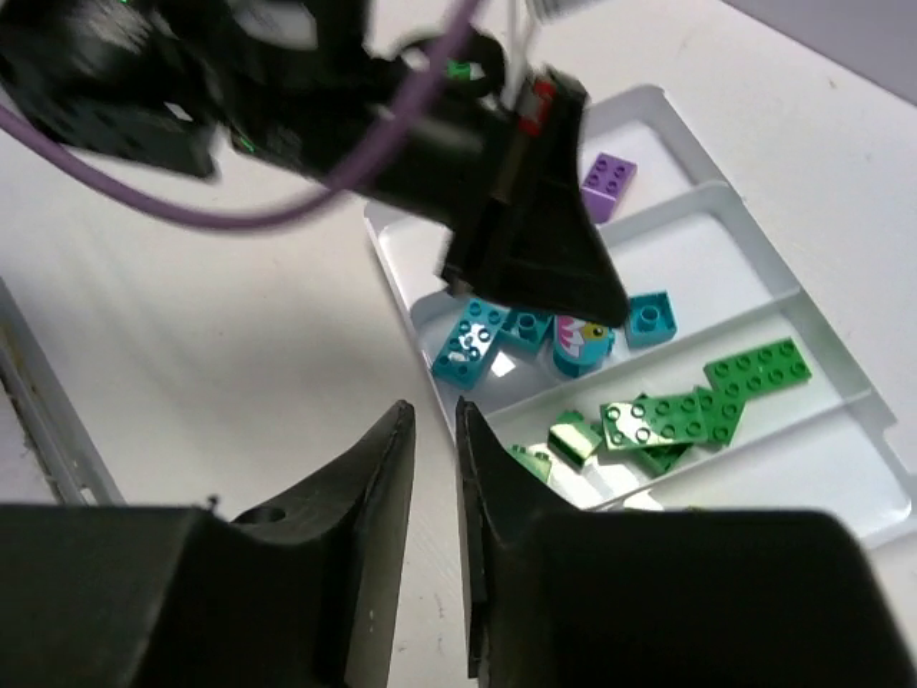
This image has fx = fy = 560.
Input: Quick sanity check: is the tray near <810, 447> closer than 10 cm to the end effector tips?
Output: No.
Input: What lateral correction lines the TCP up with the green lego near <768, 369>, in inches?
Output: It's 9 in to the right.
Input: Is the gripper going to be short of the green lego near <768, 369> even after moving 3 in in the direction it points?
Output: Yes.
